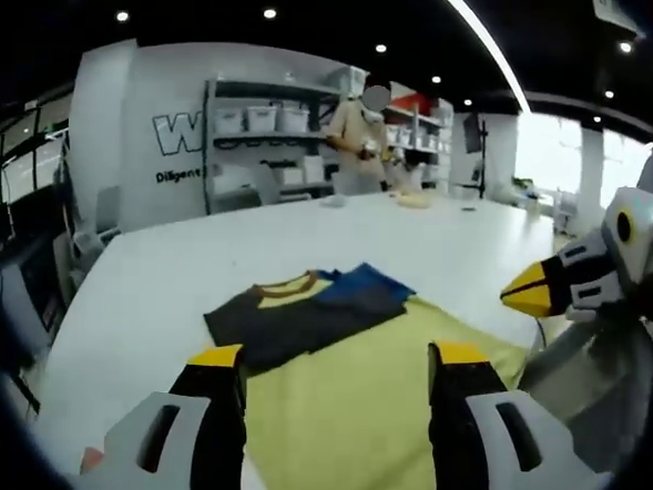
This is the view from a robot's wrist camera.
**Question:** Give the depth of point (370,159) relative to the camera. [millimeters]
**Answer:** 1527

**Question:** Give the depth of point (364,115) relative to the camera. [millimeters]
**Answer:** 1557

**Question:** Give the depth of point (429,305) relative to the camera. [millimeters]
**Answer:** 375

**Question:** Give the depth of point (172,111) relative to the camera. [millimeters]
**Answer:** 1830

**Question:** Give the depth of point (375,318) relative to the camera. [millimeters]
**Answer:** 354

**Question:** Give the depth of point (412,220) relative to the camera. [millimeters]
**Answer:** 942

